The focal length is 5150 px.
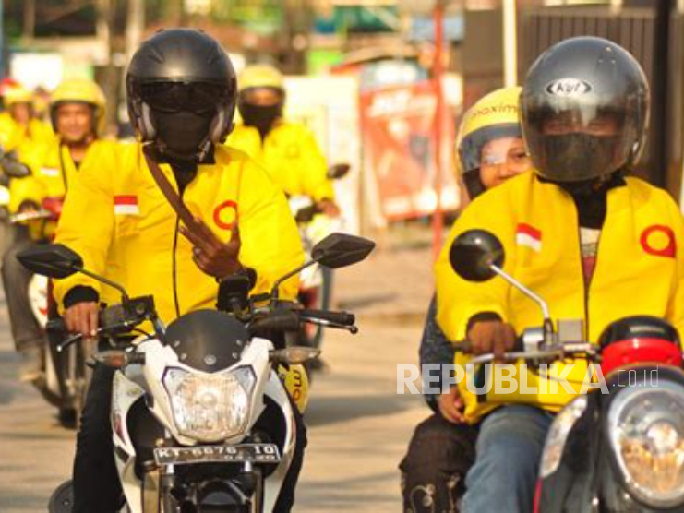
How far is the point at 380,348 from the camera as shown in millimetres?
37844

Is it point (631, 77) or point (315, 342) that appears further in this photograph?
point (315, 342)

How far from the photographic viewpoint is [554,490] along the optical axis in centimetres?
1190

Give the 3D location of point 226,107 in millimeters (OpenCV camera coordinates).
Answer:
(-358, -463, 15976)

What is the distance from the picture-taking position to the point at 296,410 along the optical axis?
14293 mm

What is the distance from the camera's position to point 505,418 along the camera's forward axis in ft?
43.4

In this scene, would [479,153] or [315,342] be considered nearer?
[479,153]

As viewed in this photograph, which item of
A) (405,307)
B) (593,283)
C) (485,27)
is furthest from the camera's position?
(485,27)

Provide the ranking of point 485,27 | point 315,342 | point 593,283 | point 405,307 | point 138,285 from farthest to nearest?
1. point 485,27
2. point 405,307
3. point 315,342
4. point 138,285
5. point 593,283

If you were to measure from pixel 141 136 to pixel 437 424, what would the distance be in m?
2.25

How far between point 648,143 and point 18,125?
61.3 ft

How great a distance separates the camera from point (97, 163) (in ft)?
53.6

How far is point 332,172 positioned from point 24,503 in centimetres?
1059

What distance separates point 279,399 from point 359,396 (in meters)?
17.3

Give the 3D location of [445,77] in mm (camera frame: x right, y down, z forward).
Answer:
(1318, -2288, 65587)

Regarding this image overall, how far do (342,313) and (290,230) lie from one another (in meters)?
1.48

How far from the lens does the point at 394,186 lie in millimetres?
60164

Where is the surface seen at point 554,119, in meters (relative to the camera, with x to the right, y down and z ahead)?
(0.56, -0.36, 13.68)

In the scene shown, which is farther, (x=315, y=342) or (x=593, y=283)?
(x=315, y=342)

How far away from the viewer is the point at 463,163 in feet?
56.6

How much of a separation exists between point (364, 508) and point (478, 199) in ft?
24.9

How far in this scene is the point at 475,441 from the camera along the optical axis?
1401 cm

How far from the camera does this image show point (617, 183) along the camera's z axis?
13926 mm
